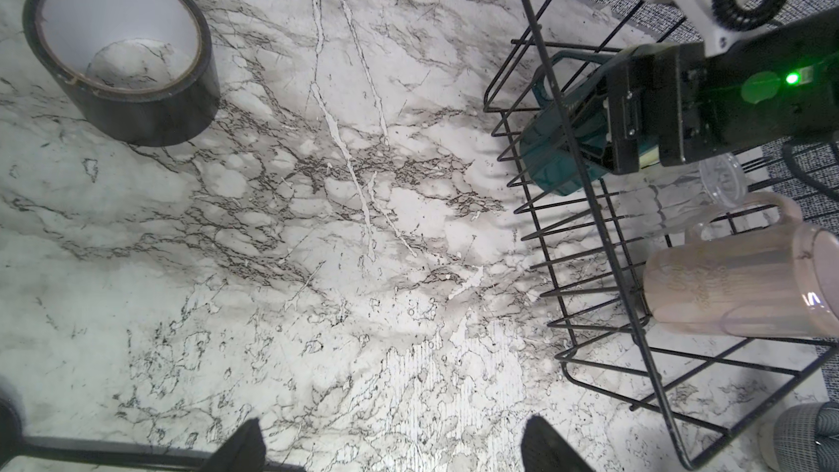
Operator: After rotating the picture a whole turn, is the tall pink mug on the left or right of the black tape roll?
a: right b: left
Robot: a: right
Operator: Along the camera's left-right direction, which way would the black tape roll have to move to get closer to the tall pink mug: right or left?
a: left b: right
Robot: b: right
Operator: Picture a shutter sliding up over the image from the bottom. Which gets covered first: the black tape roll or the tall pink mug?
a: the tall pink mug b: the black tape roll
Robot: a: the tall pink mug
